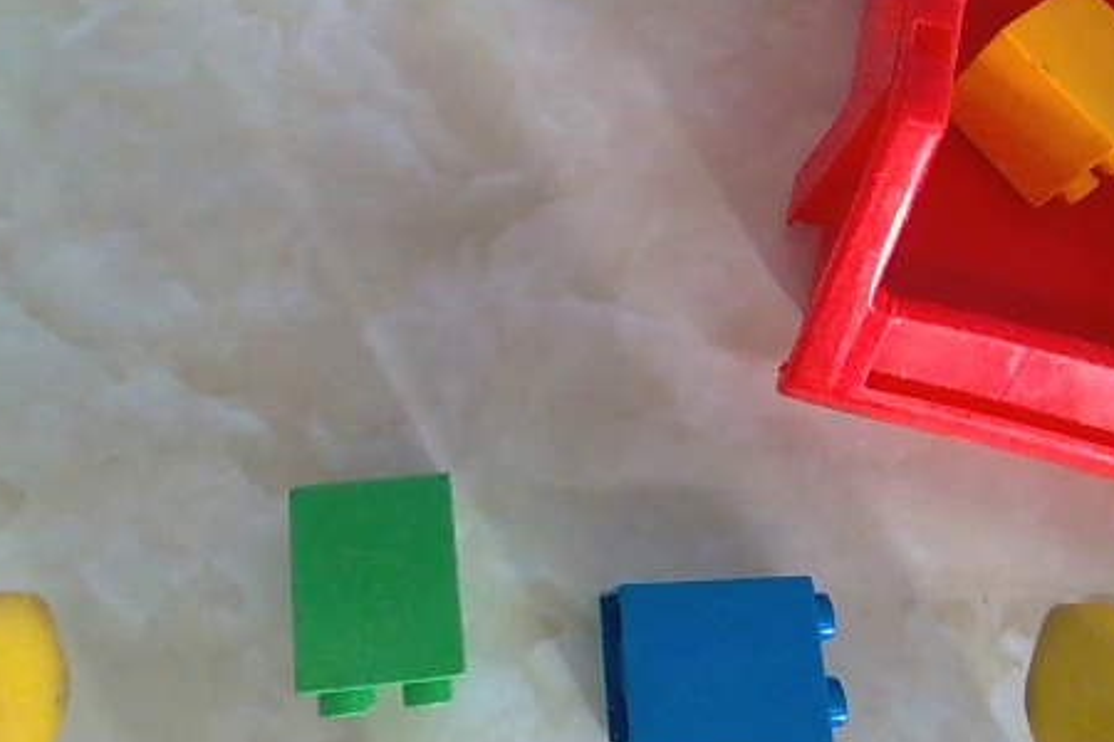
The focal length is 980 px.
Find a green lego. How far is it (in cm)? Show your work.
Location: (377, 587)
Edges: (364, 482), (382, 689)
Apparent size = sqrt((382 - 364)**2 + (689 - 482)**2) = 208 px
Actual size ~ 3.8 cm
Depth = focal length * actual size / apparent size = 980 * 3.8 / 208 = 17.9 cm
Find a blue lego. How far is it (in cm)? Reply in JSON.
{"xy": [721, 666], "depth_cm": 18.4}
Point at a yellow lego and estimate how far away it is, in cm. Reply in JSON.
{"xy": [1065, 87], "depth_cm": 22.6}
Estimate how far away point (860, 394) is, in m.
0.20
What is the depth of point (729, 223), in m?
0.25
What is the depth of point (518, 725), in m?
0.21
